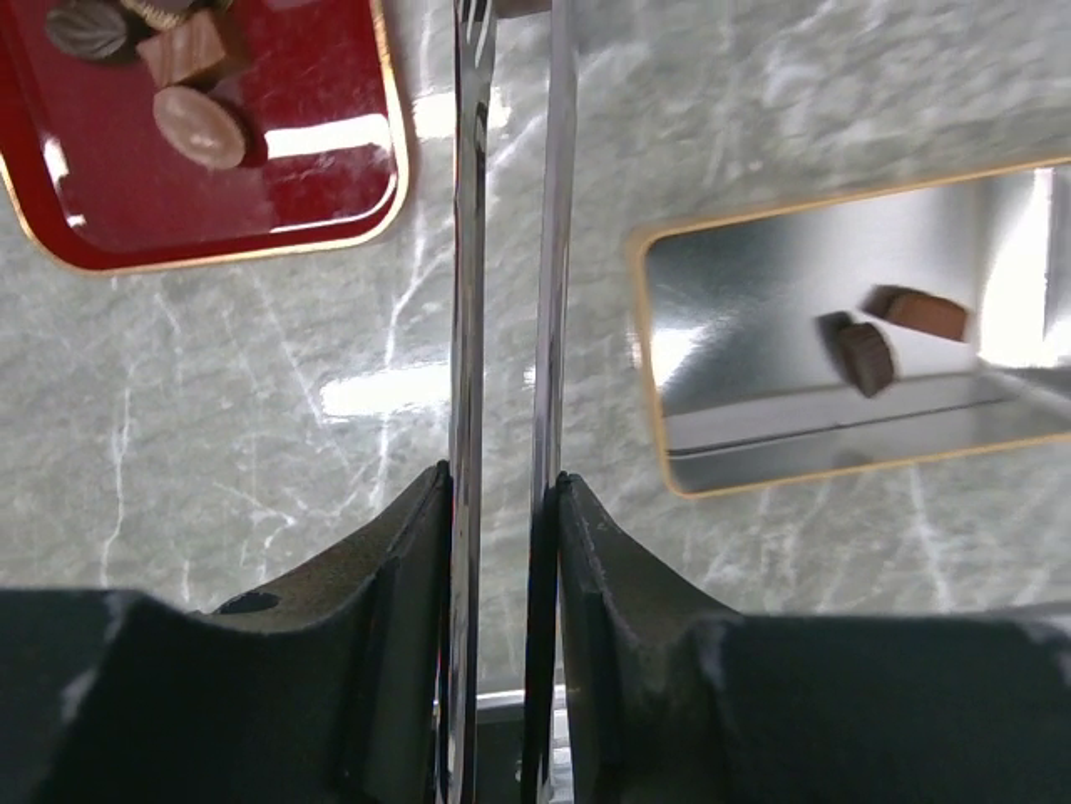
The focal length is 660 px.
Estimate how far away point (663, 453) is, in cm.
32.4
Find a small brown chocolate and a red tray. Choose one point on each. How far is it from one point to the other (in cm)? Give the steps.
Small brown chocolate: pixel (194, 124), depth ~ 26.2 cm
Red tray: pixel (102, 191), depth ~ 28.8 cm
Gap across the image ~ 5.8 cm
Depth gap = 28.8 - 26.2 = 2.6 cm
Straight-line distance = sqrt(gap across the image**2 + depth gap**2) = sqrt(5.8**2 + 2.6**2) = 6.4 cm
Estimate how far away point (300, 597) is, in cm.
7.7
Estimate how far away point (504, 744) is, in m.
0.38
